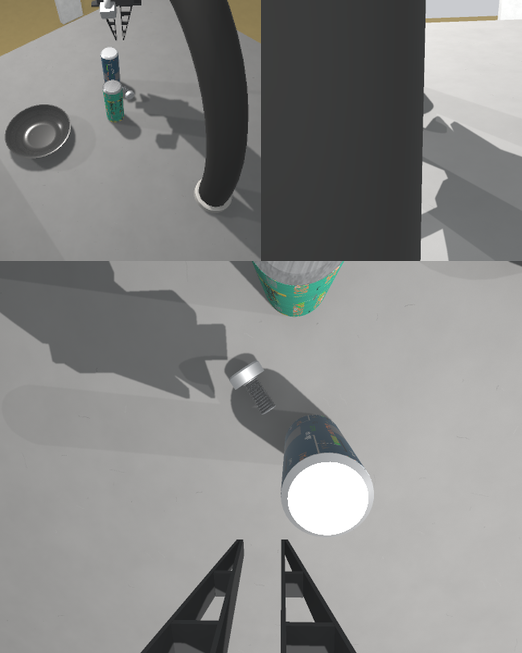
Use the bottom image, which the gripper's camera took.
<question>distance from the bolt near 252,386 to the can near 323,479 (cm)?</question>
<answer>13.2 centimeters</answer>
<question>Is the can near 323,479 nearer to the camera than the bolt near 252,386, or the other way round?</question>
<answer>the can</answer>
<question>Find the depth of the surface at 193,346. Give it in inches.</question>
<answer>11.6 inches</answer>
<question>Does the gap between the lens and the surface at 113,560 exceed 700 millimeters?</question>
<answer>no</answer>
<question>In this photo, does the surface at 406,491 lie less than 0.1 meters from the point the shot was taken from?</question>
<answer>no</answer>
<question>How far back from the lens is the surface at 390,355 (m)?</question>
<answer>0.281 meters</answer>
